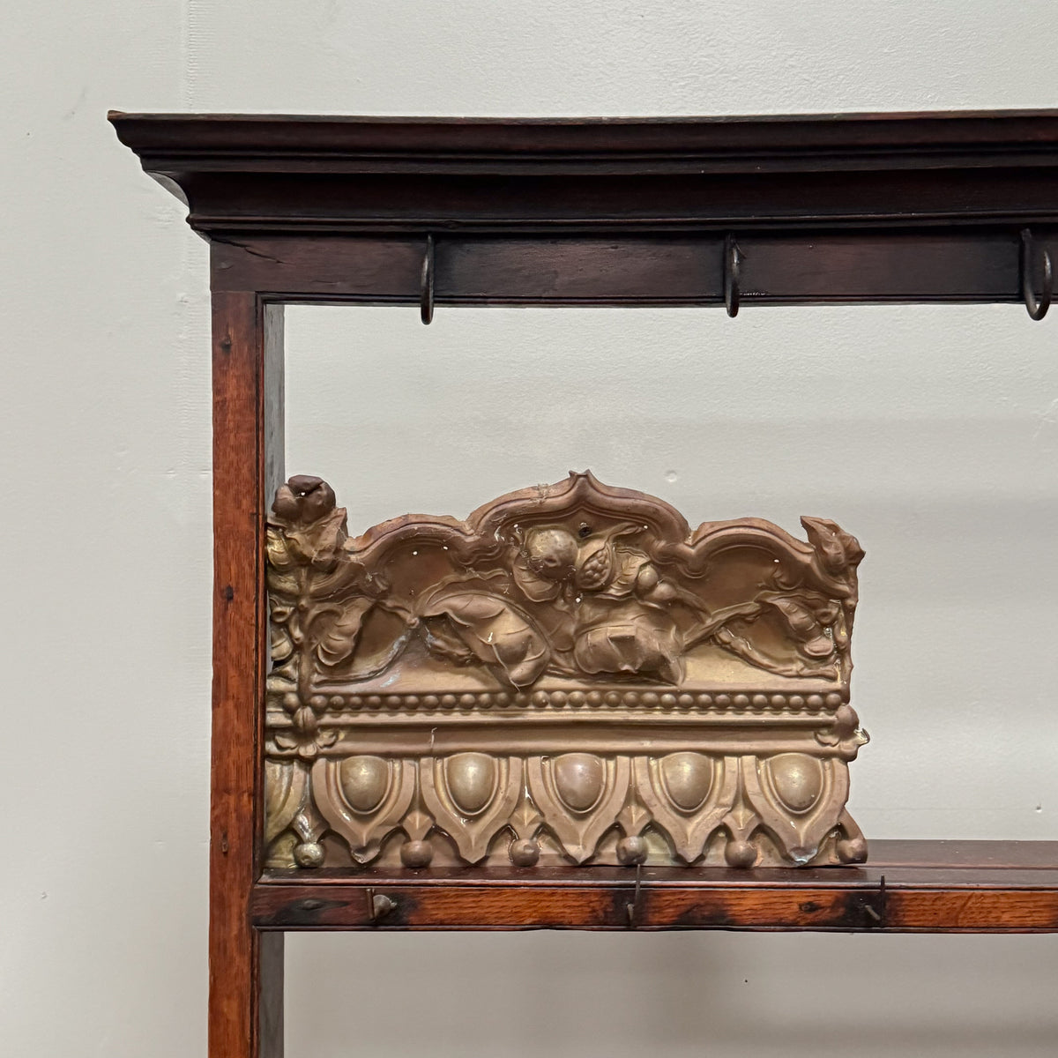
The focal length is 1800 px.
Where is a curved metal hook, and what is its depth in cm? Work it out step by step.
Location: (1027, 279)
Opposite edges: (1027, 227), (1040, 318)
Apparent span = sqrt((1040 - 1027)^2 + (318 - 227)^2) = 92 px
Actual span: about 4.4 cm
Depth = focal length * actual span / apparent span = 1800 * 4.4 / 92 = 86.1 cm
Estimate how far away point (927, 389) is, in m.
1.101
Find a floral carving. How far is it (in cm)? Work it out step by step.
Location: (557, 686)
Opposite edges: (270, 677), (845, 694)
Apparent span = sqrt((845 - 270)^2 + (694 - 677)^2) = 575 px
Actual span: about 28.6 cm
Depth = focal length * actual span / apparent span = 1800 * 28.6 / 575 = 89.5 cm
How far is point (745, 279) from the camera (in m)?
0.877
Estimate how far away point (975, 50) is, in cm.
109.9
